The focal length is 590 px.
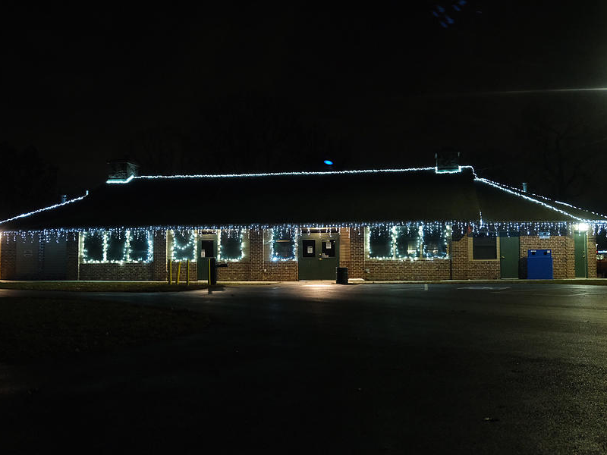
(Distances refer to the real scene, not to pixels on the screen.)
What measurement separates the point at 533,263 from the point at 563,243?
176 centimetres

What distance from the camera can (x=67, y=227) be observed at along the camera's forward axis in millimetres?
27684

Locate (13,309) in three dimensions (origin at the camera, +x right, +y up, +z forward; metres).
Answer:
(-6.30, -1.77, 12.58)

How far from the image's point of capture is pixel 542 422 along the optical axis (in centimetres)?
490

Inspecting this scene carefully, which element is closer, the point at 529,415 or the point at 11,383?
the point at 529,415

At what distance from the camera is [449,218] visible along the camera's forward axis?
83.5ft

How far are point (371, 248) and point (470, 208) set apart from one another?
4.69m

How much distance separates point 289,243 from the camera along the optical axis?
1084 inches

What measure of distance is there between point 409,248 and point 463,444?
74.8ft

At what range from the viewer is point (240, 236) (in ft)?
90.9

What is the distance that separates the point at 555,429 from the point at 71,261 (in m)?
27.6

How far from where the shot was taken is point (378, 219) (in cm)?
2601

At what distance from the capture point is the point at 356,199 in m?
28.0

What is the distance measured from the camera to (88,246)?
28.7m

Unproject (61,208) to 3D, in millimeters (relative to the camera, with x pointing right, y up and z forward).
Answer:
(-12714, 978, 30540)

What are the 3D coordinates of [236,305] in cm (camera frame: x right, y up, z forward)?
(-171, -198, 1486)

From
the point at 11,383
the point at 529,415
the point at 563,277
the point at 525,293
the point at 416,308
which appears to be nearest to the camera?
the point at 529,415

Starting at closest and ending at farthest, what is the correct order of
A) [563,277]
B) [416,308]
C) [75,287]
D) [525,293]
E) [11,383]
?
[11,383] < [416,308] < [525,293] < [75,287] < [563,277]

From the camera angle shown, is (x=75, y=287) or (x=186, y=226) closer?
(x=75, y=287)

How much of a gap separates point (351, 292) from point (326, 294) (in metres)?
1.29

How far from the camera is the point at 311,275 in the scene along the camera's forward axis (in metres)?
27.4

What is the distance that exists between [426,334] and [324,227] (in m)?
17.0
